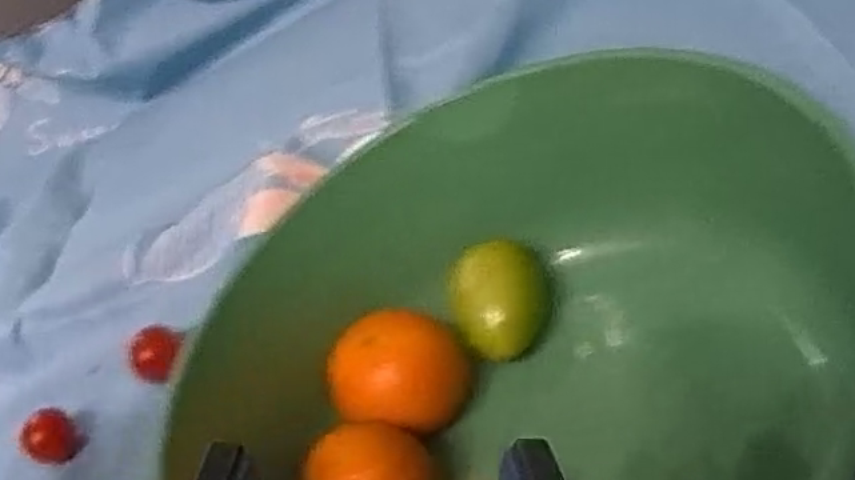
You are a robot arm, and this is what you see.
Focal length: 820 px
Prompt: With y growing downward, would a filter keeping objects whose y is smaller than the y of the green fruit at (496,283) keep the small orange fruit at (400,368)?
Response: no

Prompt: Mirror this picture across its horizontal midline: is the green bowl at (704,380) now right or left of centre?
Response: right

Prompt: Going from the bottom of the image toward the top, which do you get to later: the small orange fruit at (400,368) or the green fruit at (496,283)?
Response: the green fruit

